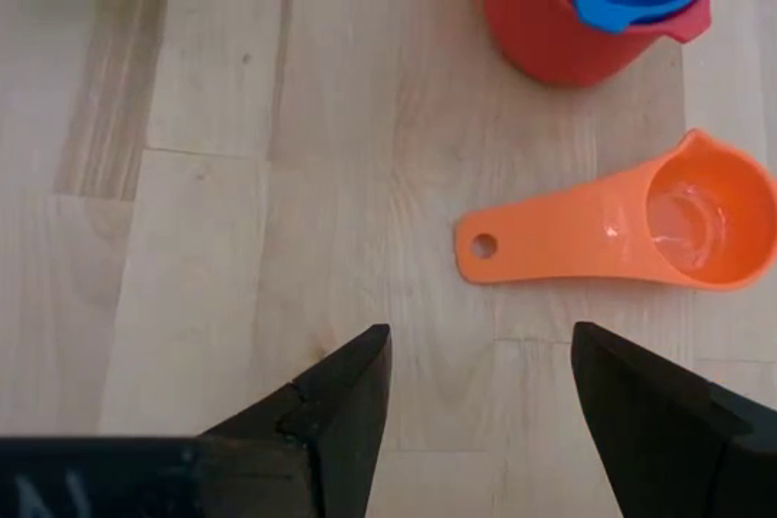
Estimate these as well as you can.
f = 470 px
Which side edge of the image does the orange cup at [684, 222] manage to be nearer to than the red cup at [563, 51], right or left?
Right.
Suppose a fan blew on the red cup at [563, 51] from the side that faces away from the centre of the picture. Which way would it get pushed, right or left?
Left.
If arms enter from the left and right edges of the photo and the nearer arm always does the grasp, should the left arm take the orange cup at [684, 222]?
No.
